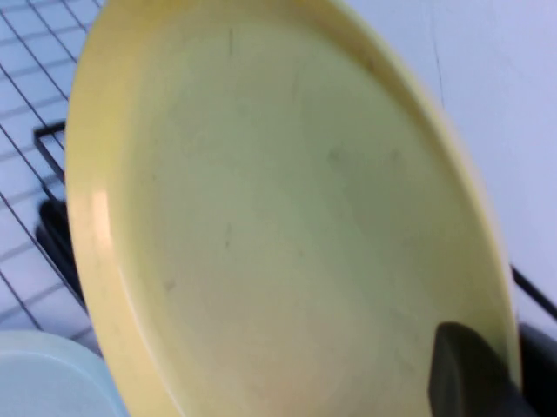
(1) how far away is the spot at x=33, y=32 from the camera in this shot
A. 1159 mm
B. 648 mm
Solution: B
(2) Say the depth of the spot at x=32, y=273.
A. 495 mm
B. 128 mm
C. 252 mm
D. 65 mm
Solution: A
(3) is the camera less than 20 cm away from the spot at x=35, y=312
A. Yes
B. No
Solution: B
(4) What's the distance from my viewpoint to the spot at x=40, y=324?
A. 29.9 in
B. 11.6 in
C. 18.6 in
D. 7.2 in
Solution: C
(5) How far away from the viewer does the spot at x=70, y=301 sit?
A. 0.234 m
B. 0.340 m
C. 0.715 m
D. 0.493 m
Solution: D
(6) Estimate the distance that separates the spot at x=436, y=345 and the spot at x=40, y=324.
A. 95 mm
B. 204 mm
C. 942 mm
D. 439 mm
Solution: D
